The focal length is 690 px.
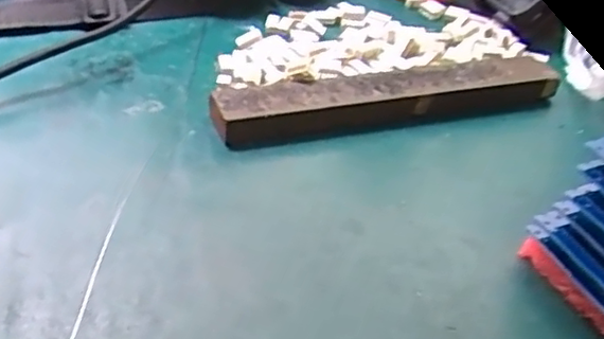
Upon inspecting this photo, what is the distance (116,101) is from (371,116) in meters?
0.138

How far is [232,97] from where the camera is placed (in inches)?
13.89

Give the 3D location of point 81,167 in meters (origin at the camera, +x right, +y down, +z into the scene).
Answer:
(-0.104, -0.001, 0.322)

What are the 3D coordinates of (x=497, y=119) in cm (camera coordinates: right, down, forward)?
(10.9, -2.8, 38.5)

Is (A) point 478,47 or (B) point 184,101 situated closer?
(B) point 184,101

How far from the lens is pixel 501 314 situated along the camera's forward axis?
0.890 ft

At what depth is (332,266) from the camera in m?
0.285

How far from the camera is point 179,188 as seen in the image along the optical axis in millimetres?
318

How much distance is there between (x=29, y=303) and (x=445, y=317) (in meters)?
0.159

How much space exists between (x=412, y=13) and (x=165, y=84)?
0.188 metres

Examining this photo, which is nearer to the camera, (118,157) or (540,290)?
(540,290)

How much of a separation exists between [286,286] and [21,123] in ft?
0.555

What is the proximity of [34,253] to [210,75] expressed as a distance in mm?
153

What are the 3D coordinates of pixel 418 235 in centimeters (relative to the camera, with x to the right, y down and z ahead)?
(5.1, 2.9, 30.4)

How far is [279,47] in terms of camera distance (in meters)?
0.411

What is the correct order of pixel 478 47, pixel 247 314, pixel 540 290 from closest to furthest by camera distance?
1. pixel 247 314
2. pixel 540 290
3. pixel 478 47

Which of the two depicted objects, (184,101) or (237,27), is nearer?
(184,101)

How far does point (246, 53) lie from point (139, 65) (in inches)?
2.47

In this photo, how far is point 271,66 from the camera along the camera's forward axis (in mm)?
398

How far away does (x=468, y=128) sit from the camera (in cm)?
37.9

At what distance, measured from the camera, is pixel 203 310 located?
0.258 metres

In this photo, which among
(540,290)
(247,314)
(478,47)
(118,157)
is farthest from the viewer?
(478,47)

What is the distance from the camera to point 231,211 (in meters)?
0.308
